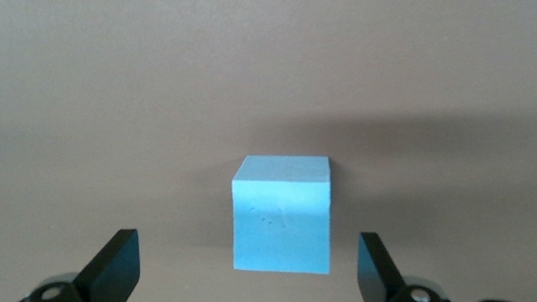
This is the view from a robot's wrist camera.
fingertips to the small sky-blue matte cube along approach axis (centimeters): 5.1
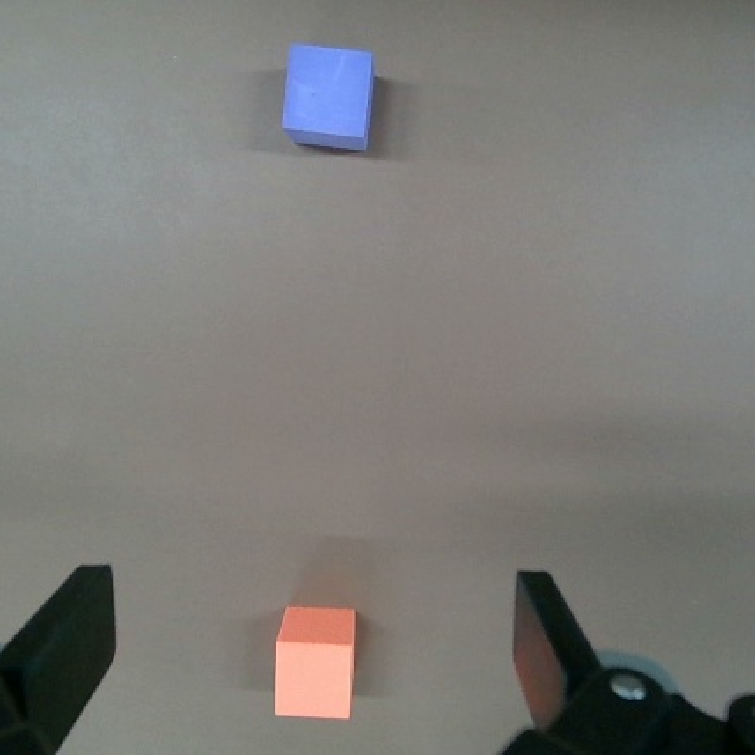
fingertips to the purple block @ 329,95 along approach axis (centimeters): 34.8
